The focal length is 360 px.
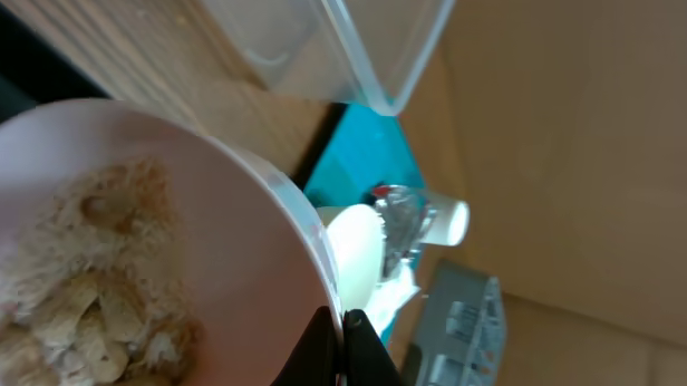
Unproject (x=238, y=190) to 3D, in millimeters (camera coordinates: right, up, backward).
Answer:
(-38, 1, -129)

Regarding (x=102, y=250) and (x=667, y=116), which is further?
(x=667, y=116)

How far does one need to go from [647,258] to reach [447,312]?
0.453m

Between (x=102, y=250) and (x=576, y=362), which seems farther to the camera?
(x=576, y=362)

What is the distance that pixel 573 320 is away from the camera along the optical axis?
1080mm

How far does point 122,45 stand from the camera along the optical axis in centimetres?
17.6

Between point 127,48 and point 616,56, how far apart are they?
52.6 centimetres

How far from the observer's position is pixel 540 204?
74.2 cm

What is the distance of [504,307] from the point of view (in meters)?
1.162

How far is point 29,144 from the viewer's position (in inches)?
4.16

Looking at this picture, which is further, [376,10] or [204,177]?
[376,10]

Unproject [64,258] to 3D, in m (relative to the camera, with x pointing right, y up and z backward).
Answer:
(-0.101, -0.024, -0.128)

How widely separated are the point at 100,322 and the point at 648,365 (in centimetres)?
131.7

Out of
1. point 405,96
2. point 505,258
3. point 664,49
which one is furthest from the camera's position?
point 505,258

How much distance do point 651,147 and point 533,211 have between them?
0.874 ft

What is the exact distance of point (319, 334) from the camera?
75 millimetres

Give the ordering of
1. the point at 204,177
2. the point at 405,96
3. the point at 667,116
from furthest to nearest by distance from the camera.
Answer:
the point at 667,116
the point at 405,96
the point at 204,177

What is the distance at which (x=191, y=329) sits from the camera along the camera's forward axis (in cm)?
13.9

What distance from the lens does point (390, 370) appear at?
6.1 cm

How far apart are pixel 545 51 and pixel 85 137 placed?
0.534 metres

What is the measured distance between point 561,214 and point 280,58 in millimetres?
697

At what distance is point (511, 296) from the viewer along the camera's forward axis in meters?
1.169

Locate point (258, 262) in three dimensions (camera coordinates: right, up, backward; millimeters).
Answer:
(-31, -26, -133)
